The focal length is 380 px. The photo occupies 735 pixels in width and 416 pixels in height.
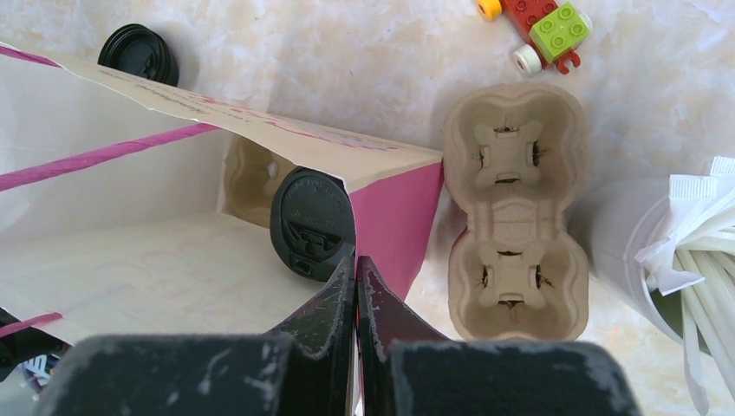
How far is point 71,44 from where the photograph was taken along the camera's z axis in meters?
0.481

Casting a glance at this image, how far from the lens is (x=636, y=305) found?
0.228 metres

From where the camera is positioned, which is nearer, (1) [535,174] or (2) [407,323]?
(2) [407,323]

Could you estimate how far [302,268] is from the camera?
0.260 metres

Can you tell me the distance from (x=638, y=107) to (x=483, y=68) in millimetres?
141

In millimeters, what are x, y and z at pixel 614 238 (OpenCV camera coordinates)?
(164, 19, 246)

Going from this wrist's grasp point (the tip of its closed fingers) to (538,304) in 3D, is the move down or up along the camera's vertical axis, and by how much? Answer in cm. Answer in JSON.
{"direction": "down", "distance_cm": 6.3}

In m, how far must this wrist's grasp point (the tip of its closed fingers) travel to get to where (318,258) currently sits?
0.111

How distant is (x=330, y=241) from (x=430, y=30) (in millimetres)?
248

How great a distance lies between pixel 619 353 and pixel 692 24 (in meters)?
0.298

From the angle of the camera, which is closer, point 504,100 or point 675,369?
point 504,100

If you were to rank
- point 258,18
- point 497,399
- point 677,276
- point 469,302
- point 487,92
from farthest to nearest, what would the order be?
1. point 258,18
2. point 469,302
3. point 487,92
4. point 677,276
5. point 497,399

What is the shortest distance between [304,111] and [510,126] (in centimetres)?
21.3

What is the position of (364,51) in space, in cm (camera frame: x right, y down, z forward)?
(-0.3, -16.5, 38.9)

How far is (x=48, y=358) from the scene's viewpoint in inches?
20.58

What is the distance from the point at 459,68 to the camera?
36.7 centimetres

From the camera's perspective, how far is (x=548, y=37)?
0.304 meters

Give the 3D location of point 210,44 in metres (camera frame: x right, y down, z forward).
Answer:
(-0.183, -0.193, 0.432)

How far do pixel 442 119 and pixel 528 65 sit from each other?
0.089m

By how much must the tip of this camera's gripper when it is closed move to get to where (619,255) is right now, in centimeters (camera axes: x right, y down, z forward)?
(16.1, 0.7, 8.3)

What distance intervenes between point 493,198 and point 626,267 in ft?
0.354

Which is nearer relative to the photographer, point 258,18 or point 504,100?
point 504,100

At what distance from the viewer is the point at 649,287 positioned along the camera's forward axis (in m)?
0.205

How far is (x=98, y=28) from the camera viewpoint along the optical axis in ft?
1.540

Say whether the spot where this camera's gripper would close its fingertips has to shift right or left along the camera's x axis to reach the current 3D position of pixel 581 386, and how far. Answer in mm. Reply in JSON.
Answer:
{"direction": "right", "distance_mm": 22}

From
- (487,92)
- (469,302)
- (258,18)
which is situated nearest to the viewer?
(487,92)

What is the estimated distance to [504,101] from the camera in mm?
292
